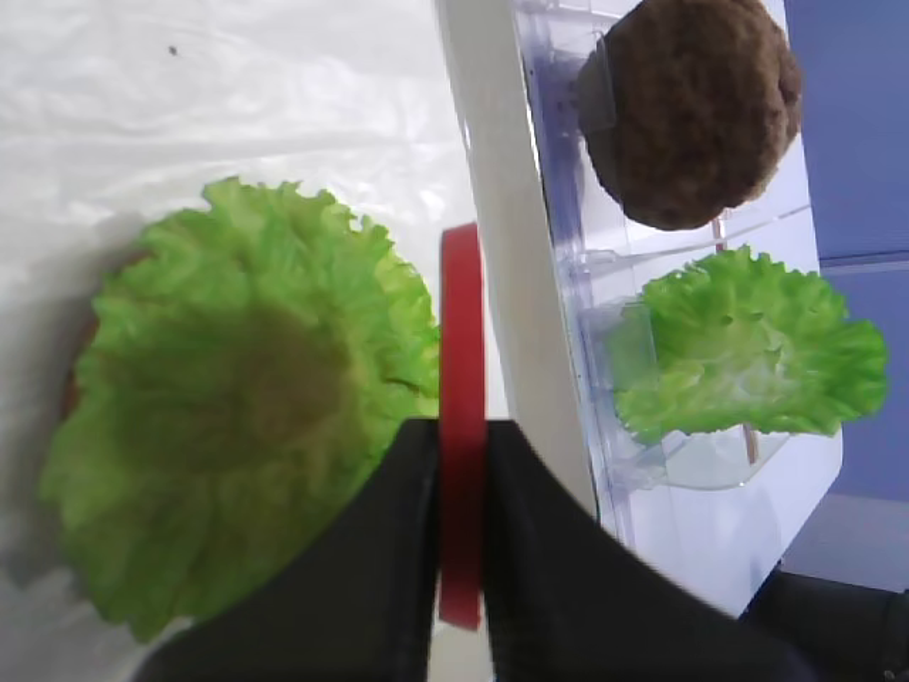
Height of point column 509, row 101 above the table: 17mm
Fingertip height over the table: 92mm
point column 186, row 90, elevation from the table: 0mm
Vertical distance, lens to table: 175mm
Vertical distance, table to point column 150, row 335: 26mm
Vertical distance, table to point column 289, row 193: 23mm
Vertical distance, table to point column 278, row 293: 20mm
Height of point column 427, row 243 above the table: 0mm
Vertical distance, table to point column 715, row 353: 48mm
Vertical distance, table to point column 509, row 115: 17mm
